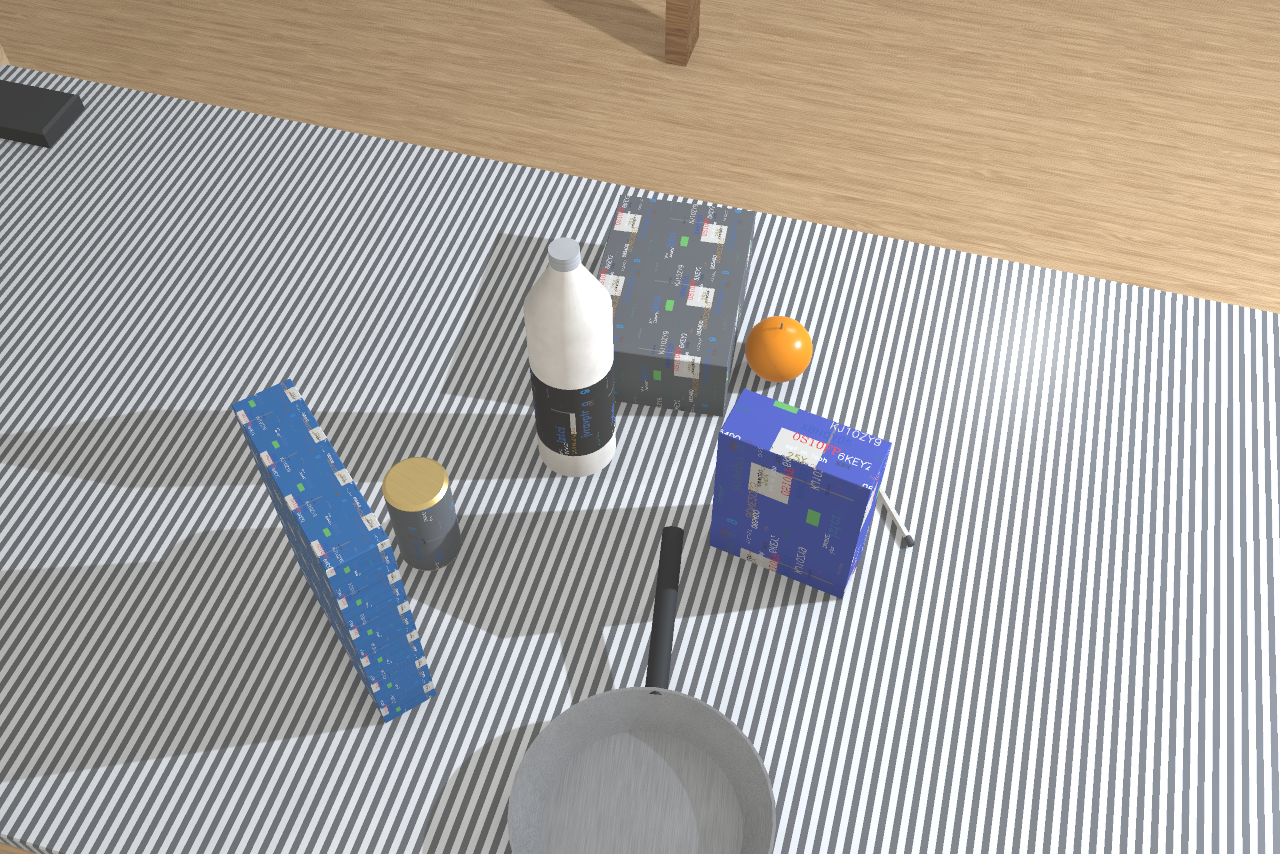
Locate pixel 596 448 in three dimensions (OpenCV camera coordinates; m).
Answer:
(-0.047, 0.023, 1.347)

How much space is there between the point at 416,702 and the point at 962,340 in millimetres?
775

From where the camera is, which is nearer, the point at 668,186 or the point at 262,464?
the point at 262,464

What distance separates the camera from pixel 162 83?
9.125 ft

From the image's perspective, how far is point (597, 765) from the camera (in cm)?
117.2

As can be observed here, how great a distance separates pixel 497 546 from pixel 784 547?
30.7 cm

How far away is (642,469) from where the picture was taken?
1.385m

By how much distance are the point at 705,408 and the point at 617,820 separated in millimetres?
487

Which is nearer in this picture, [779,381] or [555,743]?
[555,743]

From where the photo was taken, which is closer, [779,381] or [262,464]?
[262,464]

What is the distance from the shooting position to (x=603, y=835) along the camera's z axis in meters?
1.131

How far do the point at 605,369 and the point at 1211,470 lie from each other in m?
0.696

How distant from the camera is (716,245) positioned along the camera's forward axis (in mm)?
1472

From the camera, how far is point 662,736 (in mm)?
1189

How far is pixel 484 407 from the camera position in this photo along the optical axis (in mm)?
1439

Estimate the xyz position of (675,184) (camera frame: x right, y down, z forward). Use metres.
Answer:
(0.074, -0.506, 2.577)

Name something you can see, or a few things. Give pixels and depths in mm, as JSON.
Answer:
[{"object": "pencil", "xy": [896, 518], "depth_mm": 1336}]

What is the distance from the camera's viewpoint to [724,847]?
1.125 meters
